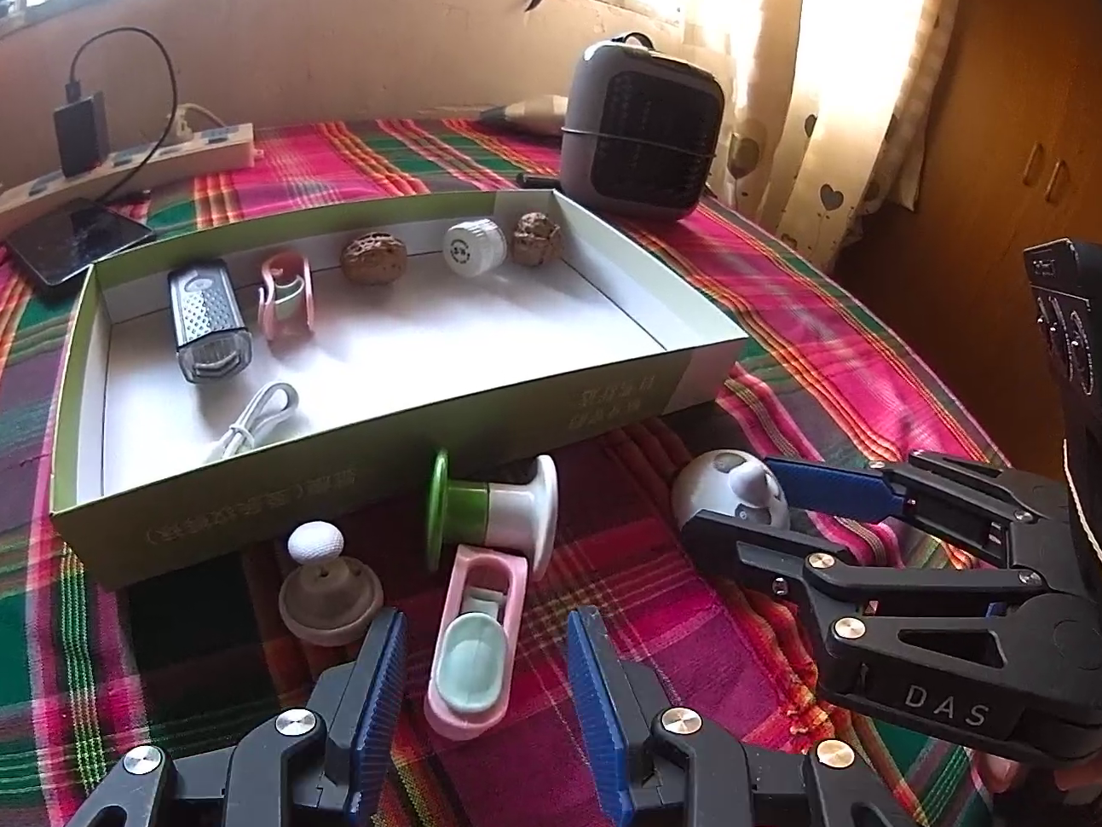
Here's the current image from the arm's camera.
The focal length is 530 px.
**Would you say the pink clip at x=478, y=633 is wider than 3 centimetres? Write 1 for yes and 0 for no.**
0

